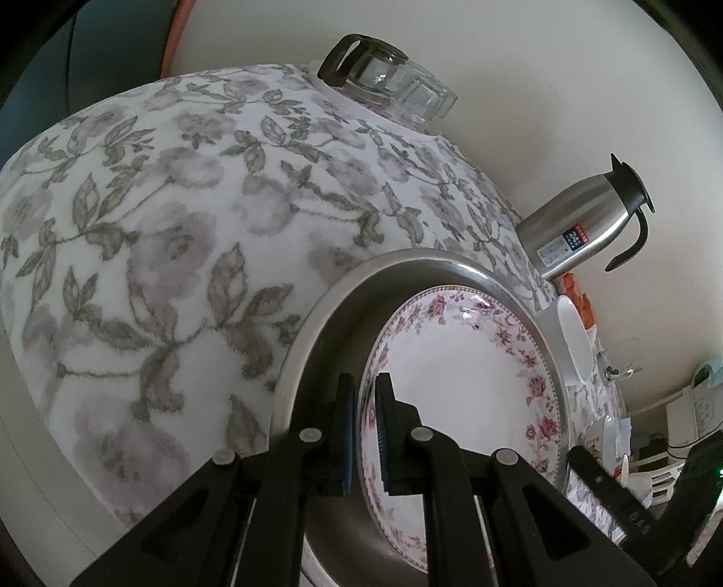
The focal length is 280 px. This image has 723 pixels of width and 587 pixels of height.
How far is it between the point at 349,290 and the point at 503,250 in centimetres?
33.4

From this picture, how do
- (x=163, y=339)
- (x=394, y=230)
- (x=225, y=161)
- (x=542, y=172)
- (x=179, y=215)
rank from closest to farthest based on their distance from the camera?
(x=163, y=339) < (x=179, y=215) < (x=225, y=161) < (x=394, y=230) < (x=542, y=172)

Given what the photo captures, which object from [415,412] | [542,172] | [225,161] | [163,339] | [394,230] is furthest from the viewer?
[542,172]

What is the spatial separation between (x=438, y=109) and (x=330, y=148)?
241mm

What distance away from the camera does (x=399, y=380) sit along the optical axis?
0.151 meters

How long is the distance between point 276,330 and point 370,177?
0.199 metres

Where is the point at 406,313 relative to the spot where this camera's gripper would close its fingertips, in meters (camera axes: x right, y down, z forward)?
(0.024, -0.033, 0.013)

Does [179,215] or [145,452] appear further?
[179,215]

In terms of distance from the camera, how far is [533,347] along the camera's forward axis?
0.188 meters

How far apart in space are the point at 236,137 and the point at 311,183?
0.303 ft

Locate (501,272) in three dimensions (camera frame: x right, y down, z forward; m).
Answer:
(0.186, -0.051, 0.330)

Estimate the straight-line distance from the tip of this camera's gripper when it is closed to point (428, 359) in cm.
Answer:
5.4

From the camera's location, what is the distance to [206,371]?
13.0 cm

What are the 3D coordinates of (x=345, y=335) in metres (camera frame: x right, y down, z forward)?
(-0.006, 0.011, 0.120)

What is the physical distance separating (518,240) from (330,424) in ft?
1.555

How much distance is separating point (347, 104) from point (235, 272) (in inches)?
12.93

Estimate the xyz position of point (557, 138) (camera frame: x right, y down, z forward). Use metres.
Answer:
(0.404, -0.354, 0.377)

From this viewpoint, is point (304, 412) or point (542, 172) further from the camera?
point (542, 172)

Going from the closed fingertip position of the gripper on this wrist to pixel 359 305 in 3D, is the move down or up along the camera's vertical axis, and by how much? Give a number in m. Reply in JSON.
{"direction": "up", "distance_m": 0.037}

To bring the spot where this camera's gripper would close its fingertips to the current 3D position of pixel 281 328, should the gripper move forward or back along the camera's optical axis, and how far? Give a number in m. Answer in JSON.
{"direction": "forward", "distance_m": 0.031}

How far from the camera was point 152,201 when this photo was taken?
14.5 centimetres

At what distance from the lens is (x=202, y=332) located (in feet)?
0.448

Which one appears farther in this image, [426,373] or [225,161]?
[225,161]

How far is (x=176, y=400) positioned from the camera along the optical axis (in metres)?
0.115

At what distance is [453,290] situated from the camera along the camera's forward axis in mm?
167

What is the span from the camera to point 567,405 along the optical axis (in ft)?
0.578

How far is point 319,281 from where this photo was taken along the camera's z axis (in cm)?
18.8
